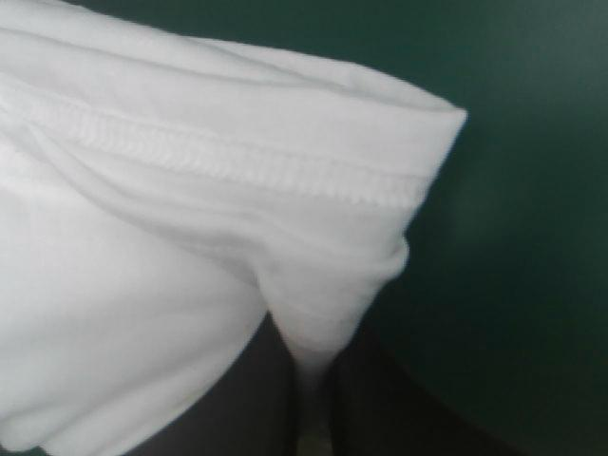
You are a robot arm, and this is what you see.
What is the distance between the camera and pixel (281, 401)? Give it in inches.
2.9 in
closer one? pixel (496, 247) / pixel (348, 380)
Pixel (348, 380)
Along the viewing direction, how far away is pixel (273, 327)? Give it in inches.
3.9 in
